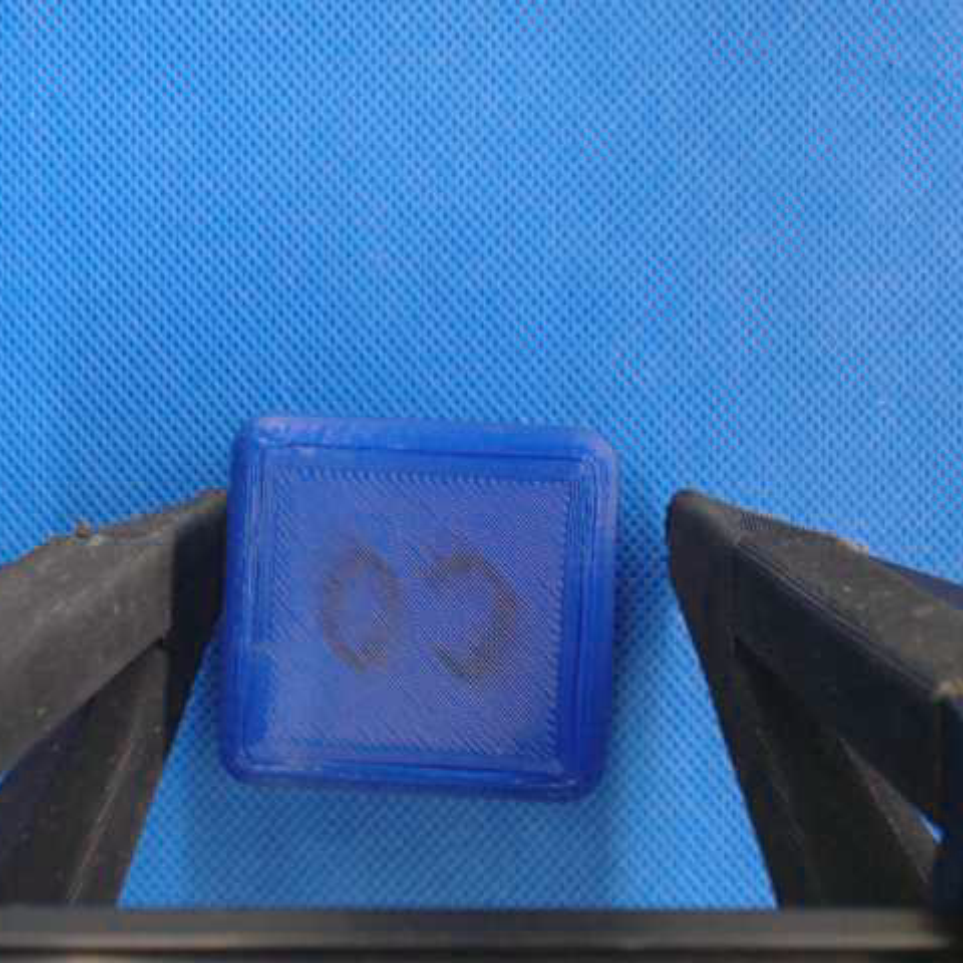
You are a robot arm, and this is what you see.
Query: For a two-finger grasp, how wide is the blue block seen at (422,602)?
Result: 4.3 cm
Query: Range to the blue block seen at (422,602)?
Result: 14.2 cm
